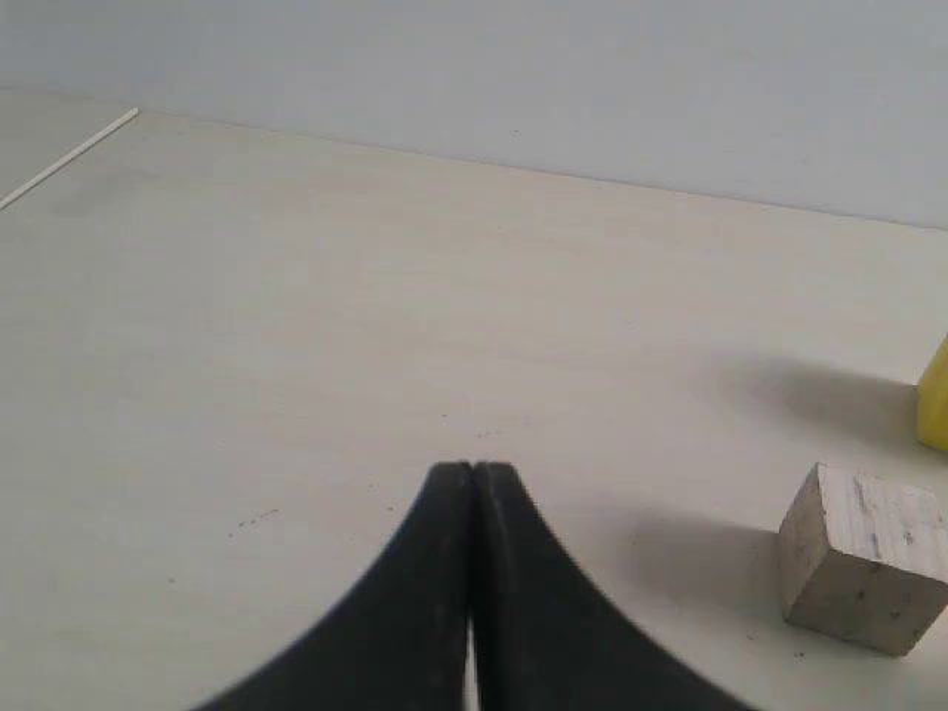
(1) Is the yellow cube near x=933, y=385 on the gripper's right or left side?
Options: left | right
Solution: right
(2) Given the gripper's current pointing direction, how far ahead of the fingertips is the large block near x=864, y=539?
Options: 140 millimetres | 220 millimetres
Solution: 140 millimetres
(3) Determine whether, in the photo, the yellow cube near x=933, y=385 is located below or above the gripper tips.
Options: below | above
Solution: above
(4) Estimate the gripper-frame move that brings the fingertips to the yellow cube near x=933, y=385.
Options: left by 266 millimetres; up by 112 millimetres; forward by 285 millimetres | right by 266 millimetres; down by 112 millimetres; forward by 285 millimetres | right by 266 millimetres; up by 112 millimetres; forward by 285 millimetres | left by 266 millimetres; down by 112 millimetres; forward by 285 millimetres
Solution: right by 266 millimetres; down by 112 millimetres; forward by 285 millimetres
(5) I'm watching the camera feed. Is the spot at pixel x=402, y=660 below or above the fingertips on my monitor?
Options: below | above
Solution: below
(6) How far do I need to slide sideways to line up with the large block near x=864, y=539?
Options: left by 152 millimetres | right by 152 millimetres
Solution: right by 152 millimetres
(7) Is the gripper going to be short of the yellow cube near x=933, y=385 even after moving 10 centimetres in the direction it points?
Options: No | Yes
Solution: Yes
